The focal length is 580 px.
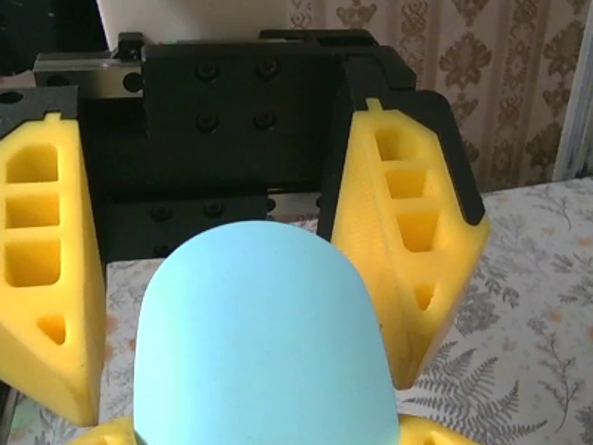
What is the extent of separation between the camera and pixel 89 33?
0.222 metres

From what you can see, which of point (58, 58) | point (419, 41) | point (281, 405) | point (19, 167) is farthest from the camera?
point (419, 41)

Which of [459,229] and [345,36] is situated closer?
[459,229]

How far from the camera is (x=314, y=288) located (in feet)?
0.311

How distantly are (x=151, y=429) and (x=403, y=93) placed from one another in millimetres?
104

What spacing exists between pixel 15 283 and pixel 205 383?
52 mm

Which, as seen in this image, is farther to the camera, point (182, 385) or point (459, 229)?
point (459, 229)

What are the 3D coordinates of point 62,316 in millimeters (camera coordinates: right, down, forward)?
(-44, 17, 104)

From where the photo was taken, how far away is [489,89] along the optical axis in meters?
0.779

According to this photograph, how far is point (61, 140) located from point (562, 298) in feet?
1.888

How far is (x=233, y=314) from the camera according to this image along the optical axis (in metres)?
0.090

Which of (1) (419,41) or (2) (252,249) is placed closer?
(2) (252,249)

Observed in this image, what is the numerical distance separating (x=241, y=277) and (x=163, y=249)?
80 mm

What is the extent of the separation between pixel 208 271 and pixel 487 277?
57.6cm

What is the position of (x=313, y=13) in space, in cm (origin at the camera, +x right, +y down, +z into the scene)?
(1.9, -24.5, 68.3)

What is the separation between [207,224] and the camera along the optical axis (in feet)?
0.553

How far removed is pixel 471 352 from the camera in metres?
0.535

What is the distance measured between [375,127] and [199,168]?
54mm

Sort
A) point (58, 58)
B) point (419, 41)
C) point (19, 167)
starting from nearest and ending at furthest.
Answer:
point (19, 167), point (58, 58), point (419, 41)

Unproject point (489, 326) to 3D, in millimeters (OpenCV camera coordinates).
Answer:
(184, 100, 563)

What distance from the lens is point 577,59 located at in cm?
78.0

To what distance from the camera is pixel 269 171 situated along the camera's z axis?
0.171 m

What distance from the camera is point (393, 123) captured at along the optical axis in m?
0.141
